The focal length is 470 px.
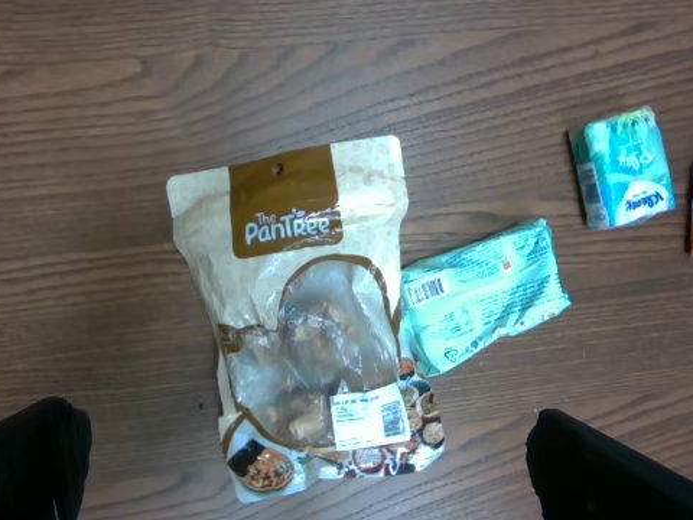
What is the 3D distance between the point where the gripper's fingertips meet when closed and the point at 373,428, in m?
0.223

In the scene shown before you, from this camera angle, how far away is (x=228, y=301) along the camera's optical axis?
29.0 centimetres

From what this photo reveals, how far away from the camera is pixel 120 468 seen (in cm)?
31.2

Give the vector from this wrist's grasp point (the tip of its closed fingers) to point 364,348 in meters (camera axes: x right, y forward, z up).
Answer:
(0.020, 0.214, -0.024)

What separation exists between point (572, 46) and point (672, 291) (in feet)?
0.665

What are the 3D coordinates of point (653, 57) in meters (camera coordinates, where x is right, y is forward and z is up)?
(0.228, 0.368, 0.152)

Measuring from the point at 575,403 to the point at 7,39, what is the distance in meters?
0.477

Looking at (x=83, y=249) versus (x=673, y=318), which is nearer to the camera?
(x=83, y=249)

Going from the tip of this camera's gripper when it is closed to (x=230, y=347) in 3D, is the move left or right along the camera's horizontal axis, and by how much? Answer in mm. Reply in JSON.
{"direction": "left", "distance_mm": 67}

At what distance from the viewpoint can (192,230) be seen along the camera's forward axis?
0.972 feet

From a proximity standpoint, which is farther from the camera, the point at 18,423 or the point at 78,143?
the point at 78,143

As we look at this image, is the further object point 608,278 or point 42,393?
point 608,278

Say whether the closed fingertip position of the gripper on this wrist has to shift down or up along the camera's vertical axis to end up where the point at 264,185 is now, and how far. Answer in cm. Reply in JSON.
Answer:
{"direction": "up", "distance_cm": 8.1}

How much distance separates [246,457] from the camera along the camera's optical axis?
0.304m

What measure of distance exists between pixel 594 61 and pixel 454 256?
0.599 feet

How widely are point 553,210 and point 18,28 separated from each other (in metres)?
0.389

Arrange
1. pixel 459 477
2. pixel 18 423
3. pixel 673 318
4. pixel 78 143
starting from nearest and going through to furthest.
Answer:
pixel 18 423, pixel 78 143, pixel 459 477, pixel 673 318

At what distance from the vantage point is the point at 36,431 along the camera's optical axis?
78 millimetres

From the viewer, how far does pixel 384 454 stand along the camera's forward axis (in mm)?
310

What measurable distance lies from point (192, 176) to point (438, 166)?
0.563ft

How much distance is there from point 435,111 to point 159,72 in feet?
0.626

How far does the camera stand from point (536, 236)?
329mm

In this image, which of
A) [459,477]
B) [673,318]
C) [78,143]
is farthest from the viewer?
[673,318]

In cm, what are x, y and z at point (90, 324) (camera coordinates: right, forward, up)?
(-17.3, 30.2, -4.3)

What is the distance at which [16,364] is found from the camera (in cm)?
29.4

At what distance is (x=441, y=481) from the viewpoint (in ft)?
1.180

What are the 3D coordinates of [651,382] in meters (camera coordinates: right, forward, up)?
(0.239, 0.388, -0.096)
